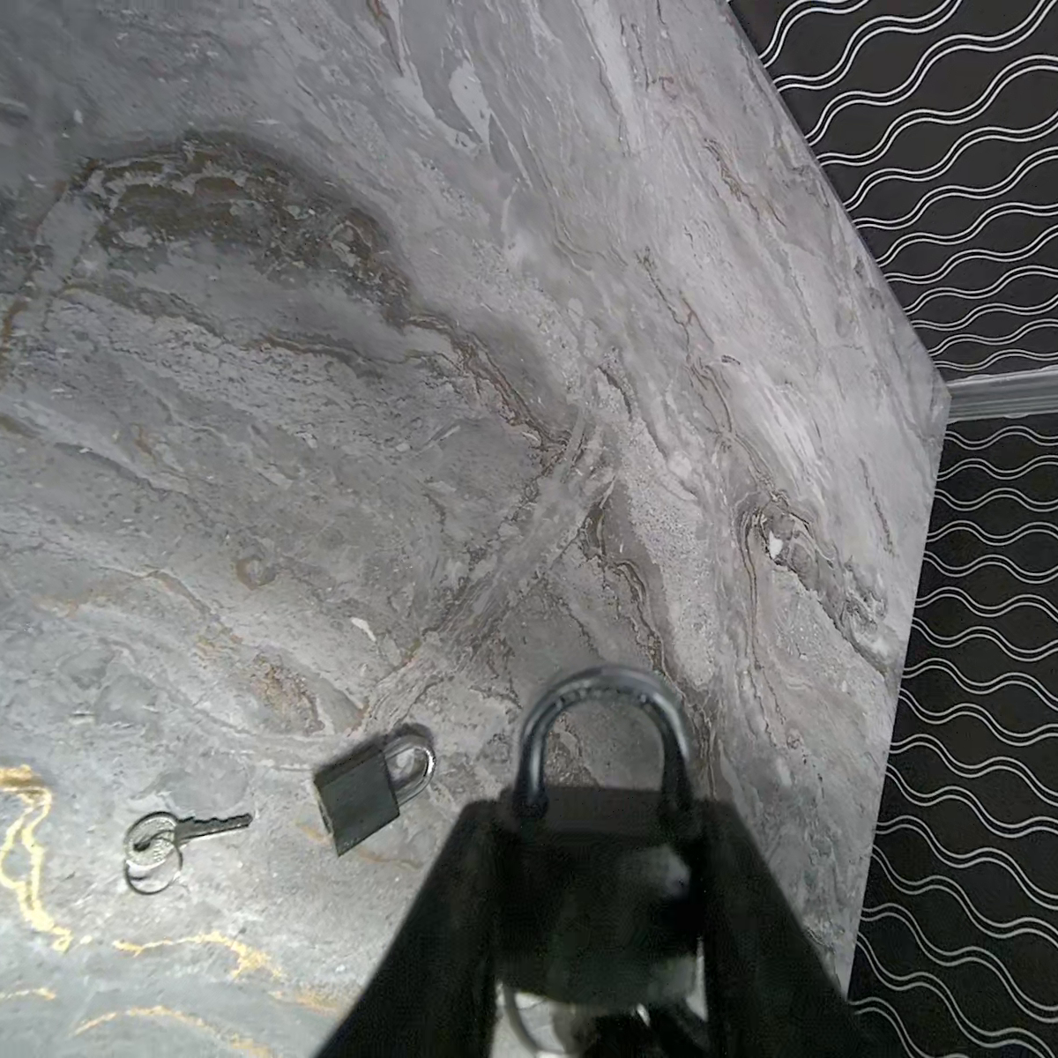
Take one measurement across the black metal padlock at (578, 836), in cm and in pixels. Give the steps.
True span: about 2.8 cm
Edges: (497, 835), (699, 838)
Span in pixels = sqrt((699 - 497)^2 + (838 - 835)^2) = 202 px
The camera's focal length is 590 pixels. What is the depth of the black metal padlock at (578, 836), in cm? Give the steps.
Depth = focal length * true span / span in pixels = 590 * 2.8 / 202 = 8.2 cm
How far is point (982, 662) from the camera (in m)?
0.651
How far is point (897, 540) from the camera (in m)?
0.644
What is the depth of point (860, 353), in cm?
58.2
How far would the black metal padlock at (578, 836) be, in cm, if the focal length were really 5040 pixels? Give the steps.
Depth = focal length * true span / span in pixels = 5040 * 2.8 / 202 = 69.9 cm
